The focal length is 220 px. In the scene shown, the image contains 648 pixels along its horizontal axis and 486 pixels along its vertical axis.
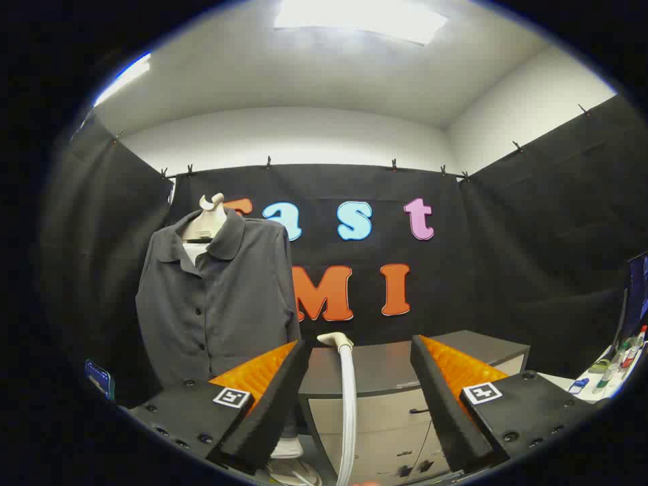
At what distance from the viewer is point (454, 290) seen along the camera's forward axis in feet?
3.871

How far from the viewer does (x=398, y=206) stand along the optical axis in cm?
134.0

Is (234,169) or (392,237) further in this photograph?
(234,169)

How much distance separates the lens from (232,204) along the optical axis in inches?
51.40

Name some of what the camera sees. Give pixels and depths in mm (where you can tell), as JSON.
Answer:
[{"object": "shirt", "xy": [219, 304], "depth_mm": 455}, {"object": "steamer", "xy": [345, 405]}]

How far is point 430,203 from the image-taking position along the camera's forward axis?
1375 mm

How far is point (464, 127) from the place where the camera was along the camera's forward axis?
5.690ft

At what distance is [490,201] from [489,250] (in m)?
0.402

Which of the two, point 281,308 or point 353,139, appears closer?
point 281,308

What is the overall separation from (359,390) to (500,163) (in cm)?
165.9

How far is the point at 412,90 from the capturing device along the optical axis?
1598 mm

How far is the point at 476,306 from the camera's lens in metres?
1.149

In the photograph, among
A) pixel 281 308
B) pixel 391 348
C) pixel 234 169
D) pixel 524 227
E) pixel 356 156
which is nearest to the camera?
pixel 281 308

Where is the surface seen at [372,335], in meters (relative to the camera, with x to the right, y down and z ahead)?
(0.257, 0.588, 1.108)

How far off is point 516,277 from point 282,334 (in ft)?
4.187

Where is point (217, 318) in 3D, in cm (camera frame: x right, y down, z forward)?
(-25.3, 19.3, 44.1)

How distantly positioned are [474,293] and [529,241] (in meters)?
0.553

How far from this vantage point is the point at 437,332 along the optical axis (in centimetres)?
110.1
